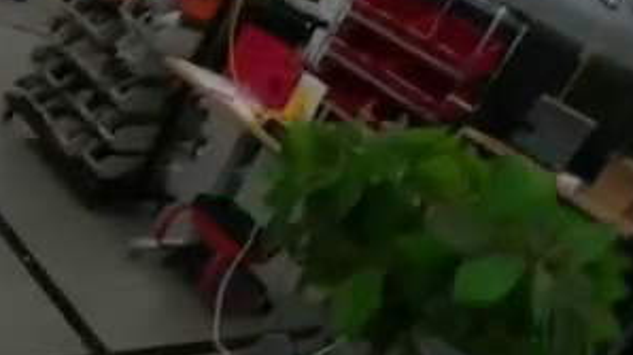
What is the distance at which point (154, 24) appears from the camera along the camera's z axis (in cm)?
303.7

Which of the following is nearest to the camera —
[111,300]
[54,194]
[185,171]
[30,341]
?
[30,341]

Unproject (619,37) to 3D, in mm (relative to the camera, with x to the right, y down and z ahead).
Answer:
(2029, -928, 4817)

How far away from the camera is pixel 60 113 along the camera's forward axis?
3478 mm

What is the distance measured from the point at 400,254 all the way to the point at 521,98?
4.91 metres

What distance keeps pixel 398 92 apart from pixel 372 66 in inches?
14.41

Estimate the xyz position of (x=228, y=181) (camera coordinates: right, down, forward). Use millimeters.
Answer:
(-422, 26, 3282)

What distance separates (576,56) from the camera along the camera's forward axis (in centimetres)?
490.3

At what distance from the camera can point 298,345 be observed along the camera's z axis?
290.9 centimetres

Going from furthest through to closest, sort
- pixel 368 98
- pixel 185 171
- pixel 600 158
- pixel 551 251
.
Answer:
pixel 368 98 → pixel 600 158 → pixel 185 171 → pixel 551 251

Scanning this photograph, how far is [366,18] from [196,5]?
2.63 metres

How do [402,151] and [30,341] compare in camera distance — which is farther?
[30,341]

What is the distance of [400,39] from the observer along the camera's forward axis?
5260 millimetres

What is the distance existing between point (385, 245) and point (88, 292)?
2.38m

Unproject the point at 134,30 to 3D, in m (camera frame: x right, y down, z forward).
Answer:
(-0.810, -0.644, 3.111)

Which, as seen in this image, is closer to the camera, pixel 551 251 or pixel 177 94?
pixel 551 251

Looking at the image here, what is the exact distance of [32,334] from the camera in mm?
2166

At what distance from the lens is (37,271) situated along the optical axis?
2.53 meters

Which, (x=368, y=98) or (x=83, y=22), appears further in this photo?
(x=368, y=98)

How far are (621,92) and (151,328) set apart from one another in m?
3.59

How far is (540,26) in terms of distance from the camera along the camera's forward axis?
16.611 feet

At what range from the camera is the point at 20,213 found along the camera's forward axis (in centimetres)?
284.3

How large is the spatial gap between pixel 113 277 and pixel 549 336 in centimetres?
258.0
